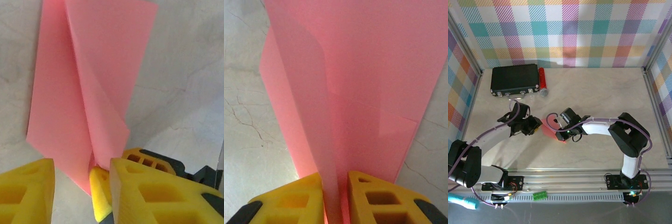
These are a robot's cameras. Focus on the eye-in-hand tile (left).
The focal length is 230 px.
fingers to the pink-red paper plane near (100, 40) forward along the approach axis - 9.2 cm
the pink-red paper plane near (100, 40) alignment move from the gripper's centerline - right: 1.4 cm; up: 2.7 cm
